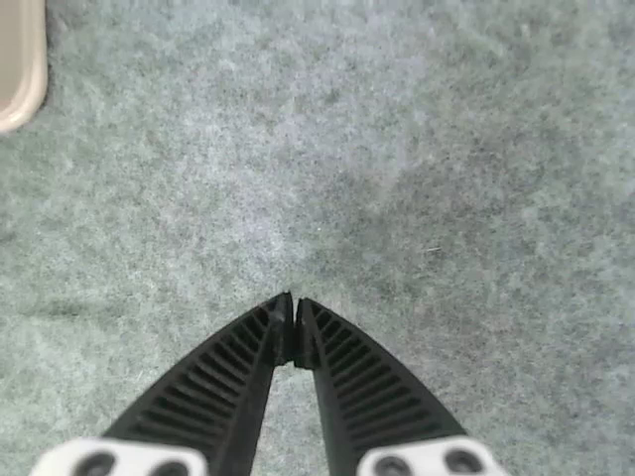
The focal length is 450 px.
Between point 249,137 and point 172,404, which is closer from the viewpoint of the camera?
point 172,404

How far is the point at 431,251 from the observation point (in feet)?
0.469

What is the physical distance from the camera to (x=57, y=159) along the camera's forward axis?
0.507ft

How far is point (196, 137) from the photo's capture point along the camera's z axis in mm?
150

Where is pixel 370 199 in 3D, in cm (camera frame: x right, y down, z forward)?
(1.4, -1.3, 14.5)

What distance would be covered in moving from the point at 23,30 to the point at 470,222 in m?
0.157

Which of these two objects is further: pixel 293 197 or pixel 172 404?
pixel 293 197

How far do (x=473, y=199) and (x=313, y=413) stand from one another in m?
0.086

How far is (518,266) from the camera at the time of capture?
0.141 metres

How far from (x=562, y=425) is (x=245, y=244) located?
0.381 feet

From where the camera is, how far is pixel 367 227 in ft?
0.475

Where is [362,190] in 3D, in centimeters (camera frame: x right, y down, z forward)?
(1.1, -1.6, 14.5)

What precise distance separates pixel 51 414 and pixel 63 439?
10 millimetres

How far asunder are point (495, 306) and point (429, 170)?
0.048 meters

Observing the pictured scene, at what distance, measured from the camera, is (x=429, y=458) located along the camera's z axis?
0.075m

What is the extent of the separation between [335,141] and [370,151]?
0.039 feet

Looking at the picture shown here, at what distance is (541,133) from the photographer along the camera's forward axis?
13.9cm

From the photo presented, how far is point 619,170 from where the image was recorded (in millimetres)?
138

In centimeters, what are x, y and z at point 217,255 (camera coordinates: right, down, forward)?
(-3.7, 0.6, 15.0)

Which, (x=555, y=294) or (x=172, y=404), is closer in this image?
(x=172, y=404)

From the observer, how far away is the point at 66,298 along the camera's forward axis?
155 millimetres
